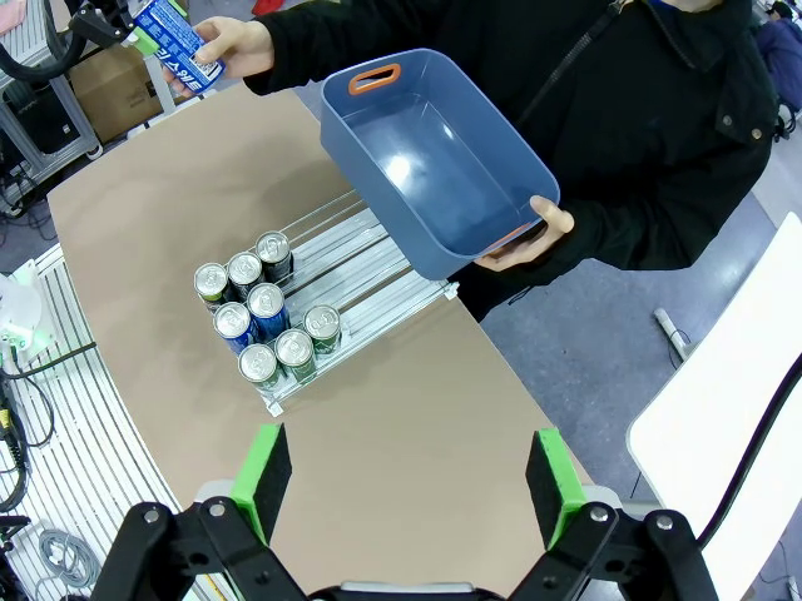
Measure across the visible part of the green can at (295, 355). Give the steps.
True size ≈ 4.9 cm
Opposite edges: (284, 366), (311, 342)
Size in the image = √((311 - 284)² + (366 - 342)²) = 36 px
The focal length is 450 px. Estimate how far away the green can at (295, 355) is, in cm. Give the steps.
Depth = focal length × true size / size in the image = 450 × 4.9 / 36 = 61.2 cm
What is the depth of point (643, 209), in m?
0.582
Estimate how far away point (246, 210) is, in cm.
79.9
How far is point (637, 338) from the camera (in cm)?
187.3
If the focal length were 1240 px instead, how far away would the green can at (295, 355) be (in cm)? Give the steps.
Depth = focal length × true size / size in the image = 1240 × 4.9 / 36 = 168.8 cm
